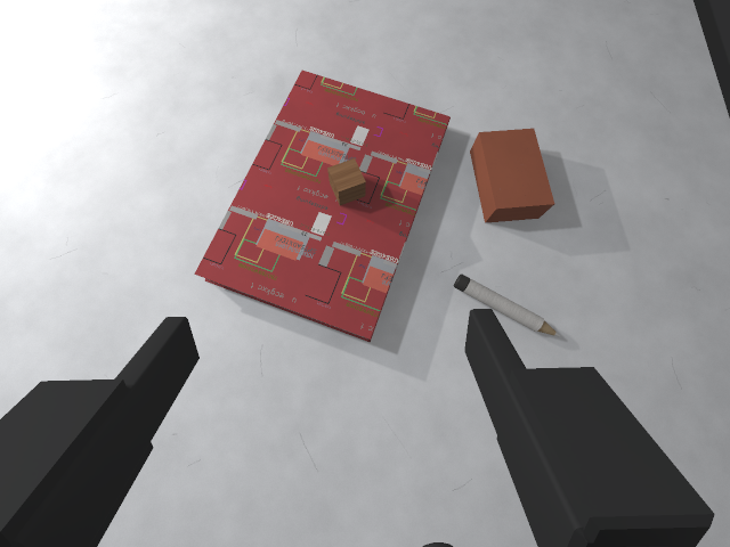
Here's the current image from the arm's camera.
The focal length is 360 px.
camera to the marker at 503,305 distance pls The marker at 503,305 appears at a camera distance of 0.316 m.
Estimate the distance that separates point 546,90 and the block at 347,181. The block at 347,181 lies at a distance from point 546,90 of about 0.264 m.
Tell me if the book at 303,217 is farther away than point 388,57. no
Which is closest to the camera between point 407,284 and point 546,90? Between point 407,284 and point 546,90, the lens is nearest to point 407,284.
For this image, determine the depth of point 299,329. The depth of point 299,329 is 0.319 m.
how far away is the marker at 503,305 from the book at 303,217 The straight-line distance between the book at 303,217 and the marker at 503,305 is 0.192 m.
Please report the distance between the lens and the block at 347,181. The block at 347,181 lies at roughly 0.309 m from the camera.
